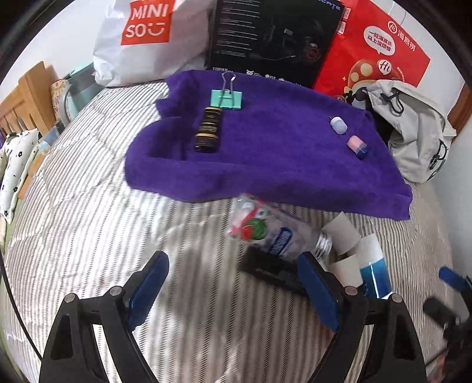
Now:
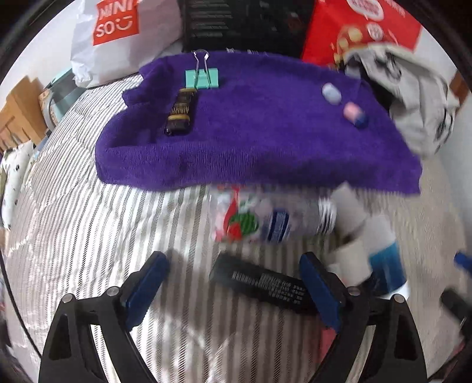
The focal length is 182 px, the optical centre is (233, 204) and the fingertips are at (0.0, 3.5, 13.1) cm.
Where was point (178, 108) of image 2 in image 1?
[206, 126]
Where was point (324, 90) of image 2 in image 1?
[332, 121]
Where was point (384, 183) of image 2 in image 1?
[379, 208]
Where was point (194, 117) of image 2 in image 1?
[220, 136]
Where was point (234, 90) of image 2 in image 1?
[255, 114]
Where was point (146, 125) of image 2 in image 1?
[177, 138]
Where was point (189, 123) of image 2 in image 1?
[216, 141]
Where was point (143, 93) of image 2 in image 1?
[174, 106]
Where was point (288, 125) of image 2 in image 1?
[300, 150]
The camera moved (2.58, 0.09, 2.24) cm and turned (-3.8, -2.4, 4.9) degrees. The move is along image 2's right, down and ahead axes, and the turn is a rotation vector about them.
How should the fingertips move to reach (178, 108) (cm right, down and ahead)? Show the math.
Match in image 1: (206, 126)
Lens distortion: too large to triangulate
Depth by eye ≈ 16.0 cm
Right of the camera ≈ -5.6 cm
Down from the camera ≈ -9.8 cm
From the fingertips = (right, down, depth) - fingertips = (-5.6, -9.8, 16.0) - (0.0, 3.5, 13.1) = (-5.6, -13.3, 2.9) cm
Would the fingertips close on that exact spot? no
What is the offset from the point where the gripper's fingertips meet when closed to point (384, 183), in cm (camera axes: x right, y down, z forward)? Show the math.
Match in image 1: (379, 208)
Lens distortion: too large to triangulate
Depth by eye ≈ 13.6 cm
Right of the camera ≈ 15.4 cm
Down from the camera ≈ -2.2 cm
From the fingertips = (right, down, depth) - fingertips = (15.4, -2.2, 13.6) - (0.0, 3.5, 13.1) = (15.4, -5.7, 0.5) cm
Would the fingertips close on that exact spot? no
